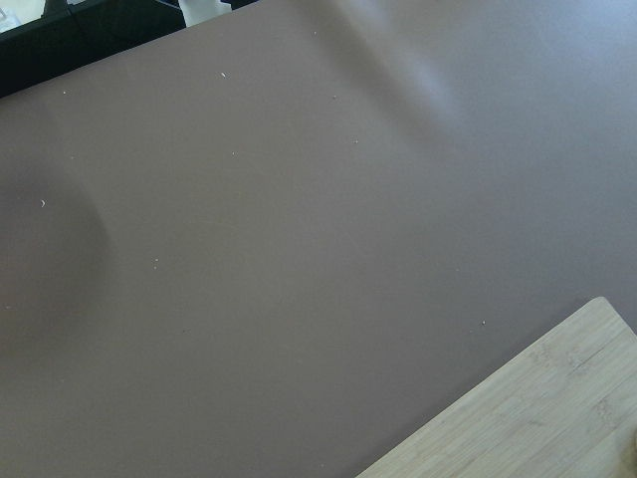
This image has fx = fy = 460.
Let me know the depth of the spot at pixel [274, 154].
a) 461 millimetres
b) 762 millimetres
a)
What distance is the spot at pixel [156, 24] from the camera at?
a) 1862 millimetres
b) 962 millimetres
c) 3605 millimetres
d) 497 millimetres
d)
Compute the depth of the spot at pixel [471, 214] in camera coordinates.
a) 316 millimetres
b) 452 millimetres
b)
Compute the norm of the vector from the spot at pixel [156, 24] to the spot at pixel [361, 87].
a) 105 millimetres
b) 230 millimetres
b)
From where the camera is, is the spot at pixel [126, 379] the more distant one compared to the spot at pixel [287, 140]?
a) Yes
b) No
b)
